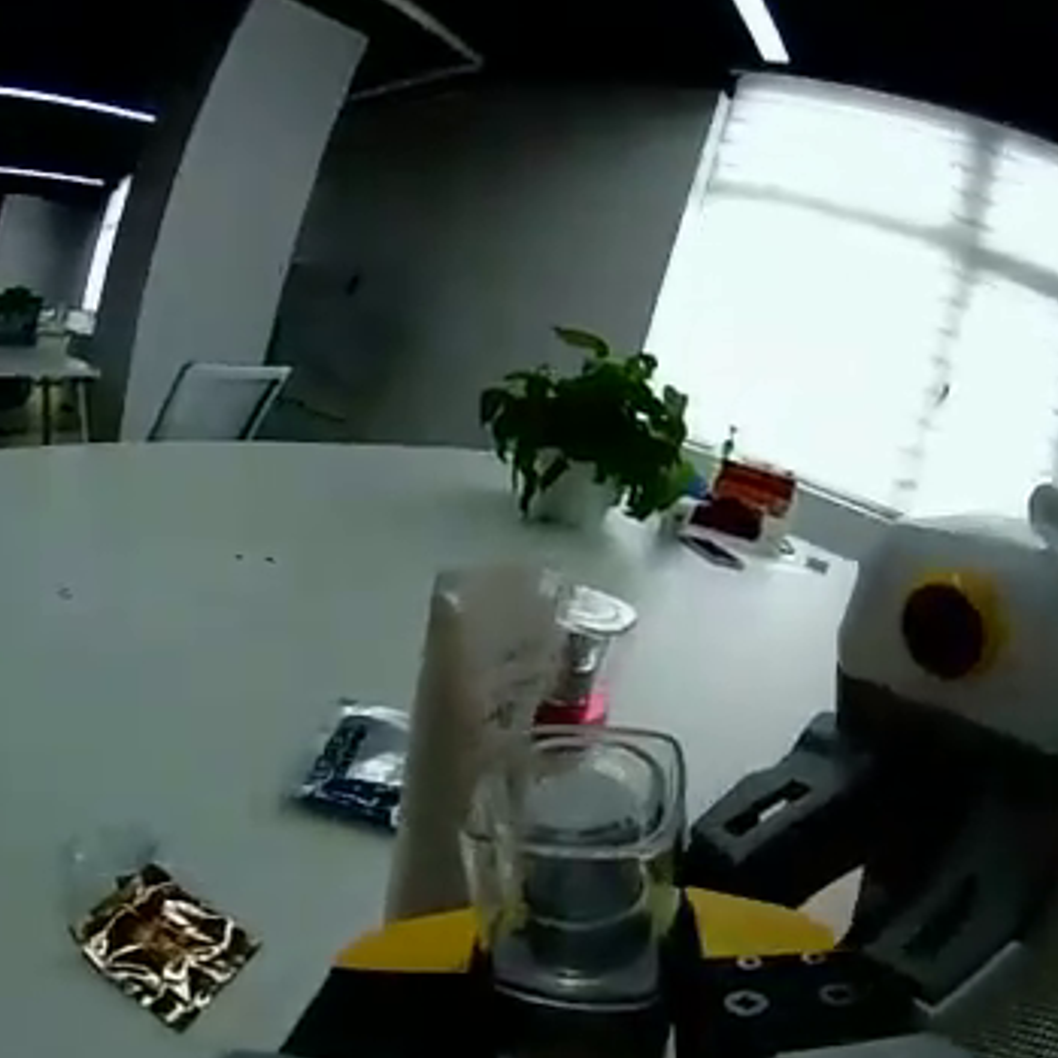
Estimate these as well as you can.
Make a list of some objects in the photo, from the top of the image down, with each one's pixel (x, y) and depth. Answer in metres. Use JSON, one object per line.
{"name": "office chair", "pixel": [207, 401], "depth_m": 1.077}
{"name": "green potted plant", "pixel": [583, 444], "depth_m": 0.997}
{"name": "dark blue packet", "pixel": [359, 768], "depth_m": 0.346}
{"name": "gold foil packet", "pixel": [150, 938], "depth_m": 0.190}

